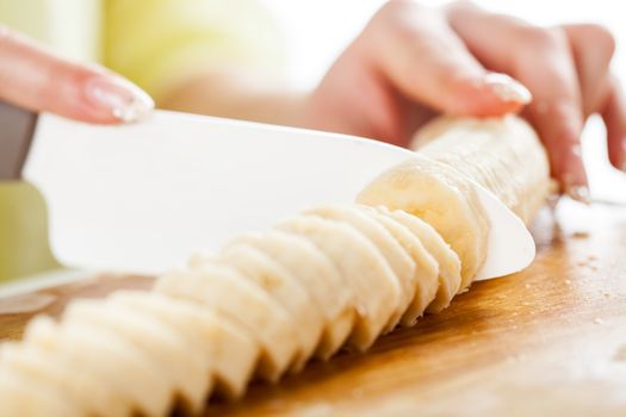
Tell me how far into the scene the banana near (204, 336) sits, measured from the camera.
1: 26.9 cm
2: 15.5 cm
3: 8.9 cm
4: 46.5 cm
1

